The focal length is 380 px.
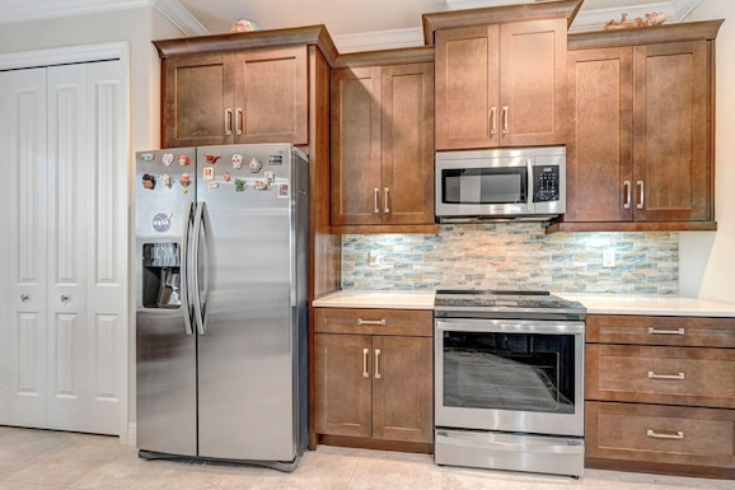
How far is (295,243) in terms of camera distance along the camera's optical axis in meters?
2.23

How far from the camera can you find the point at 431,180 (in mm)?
2582

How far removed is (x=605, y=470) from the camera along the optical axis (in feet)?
6.86

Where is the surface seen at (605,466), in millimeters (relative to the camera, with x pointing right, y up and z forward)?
(1359, -1260, 2091)

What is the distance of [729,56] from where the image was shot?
2.16 metres

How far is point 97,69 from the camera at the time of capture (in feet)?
8.78

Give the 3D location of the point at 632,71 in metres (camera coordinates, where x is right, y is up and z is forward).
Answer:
(1.66, 1.08, 2.35)

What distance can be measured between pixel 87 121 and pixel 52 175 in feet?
1.48

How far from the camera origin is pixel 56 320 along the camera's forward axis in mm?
2722

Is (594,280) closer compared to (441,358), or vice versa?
(441,358)

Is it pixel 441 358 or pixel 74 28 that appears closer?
pixel 441 358

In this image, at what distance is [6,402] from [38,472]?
0.94 m

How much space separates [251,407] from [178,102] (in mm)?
2059

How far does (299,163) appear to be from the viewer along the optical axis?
233 cm

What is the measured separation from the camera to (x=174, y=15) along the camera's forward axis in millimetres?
2778

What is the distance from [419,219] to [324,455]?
1611 mm

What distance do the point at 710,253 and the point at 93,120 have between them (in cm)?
410

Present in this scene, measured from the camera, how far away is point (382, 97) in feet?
8.72

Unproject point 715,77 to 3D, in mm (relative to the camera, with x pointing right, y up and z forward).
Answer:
(2113, 1017, 2263)

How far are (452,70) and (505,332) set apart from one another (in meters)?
1.66
